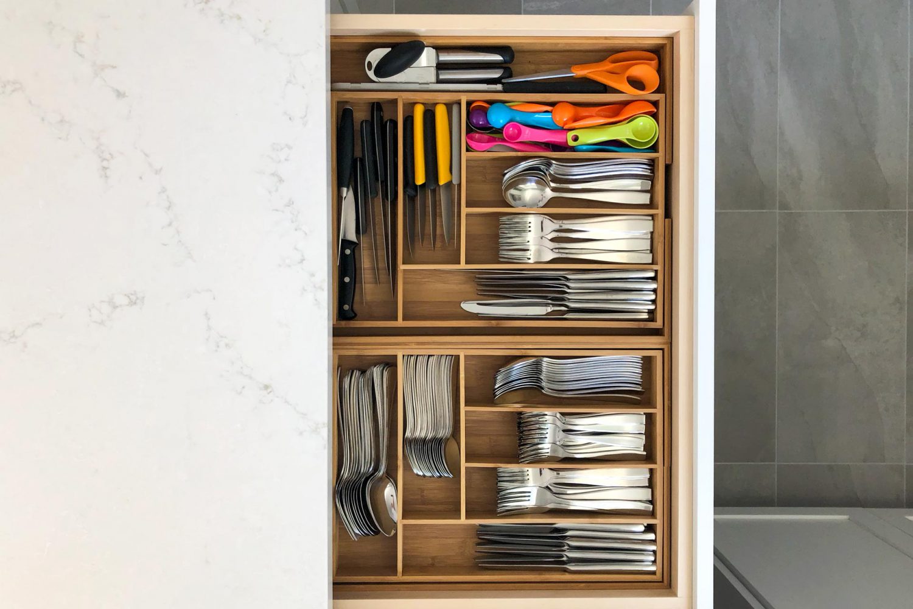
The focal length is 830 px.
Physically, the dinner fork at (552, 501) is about 197 millimeters in length.
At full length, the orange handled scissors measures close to 196 millimeters.
